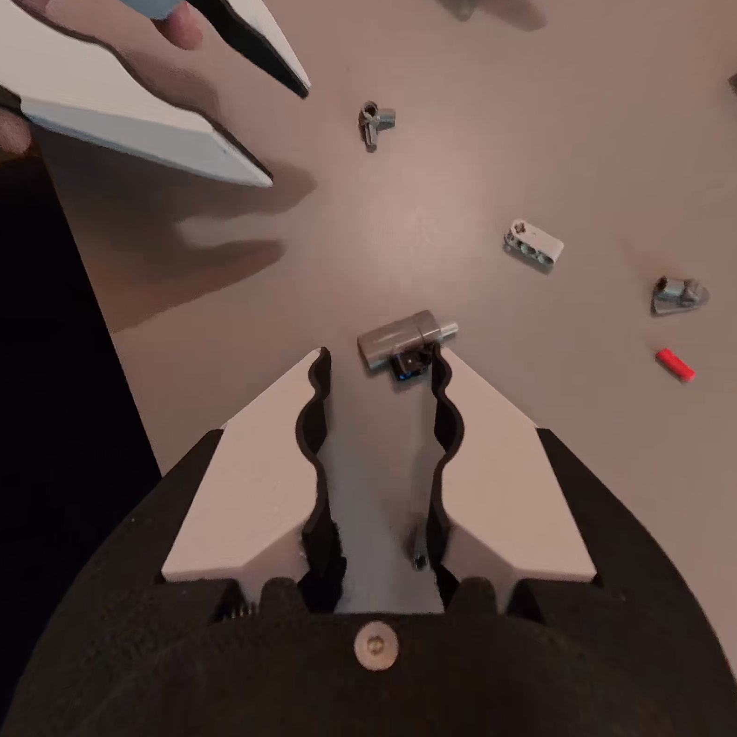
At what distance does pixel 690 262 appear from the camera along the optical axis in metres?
0.154

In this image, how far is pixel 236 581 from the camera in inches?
2.39

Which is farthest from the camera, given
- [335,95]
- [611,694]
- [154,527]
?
[335,95]

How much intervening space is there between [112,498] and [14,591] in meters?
0.046

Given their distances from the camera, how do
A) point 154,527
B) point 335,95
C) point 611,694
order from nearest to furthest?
1. point 611,694
2. point 154,527
3. point 335,95

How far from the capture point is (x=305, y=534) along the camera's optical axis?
0.222ft

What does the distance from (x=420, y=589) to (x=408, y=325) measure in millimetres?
105

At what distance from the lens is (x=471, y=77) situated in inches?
6.68

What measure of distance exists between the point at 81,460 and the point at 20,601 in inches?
2.16

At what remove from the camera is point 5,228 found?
0.177 metres

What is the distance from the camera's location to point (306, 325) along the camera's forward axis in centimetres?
16.0

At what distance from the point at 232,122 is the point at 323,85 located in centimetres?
4.3

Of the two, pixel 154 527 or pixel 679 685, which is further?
pixel 154 527

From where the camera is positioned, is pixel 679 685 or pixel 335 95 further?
pixel 335 95

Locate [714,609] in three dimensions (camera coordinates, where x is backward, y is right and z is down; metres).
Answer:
(-0.136, 0.135, 0.094)

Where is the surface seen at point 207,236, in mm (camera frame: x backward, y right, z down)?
(-167, -68, -55)

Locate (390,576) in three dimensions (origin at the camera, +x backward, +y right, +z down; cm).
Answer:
(-14.5, 0.9, 8.3)

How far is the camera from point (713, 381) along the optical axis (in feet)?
0.485

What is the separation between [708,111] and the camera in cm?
16.2

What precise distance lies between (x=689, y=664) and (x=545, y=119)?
0.629 ft

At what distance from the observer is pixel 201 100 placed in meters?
0.174

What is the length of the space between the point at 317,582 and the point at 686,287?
18.7 cm
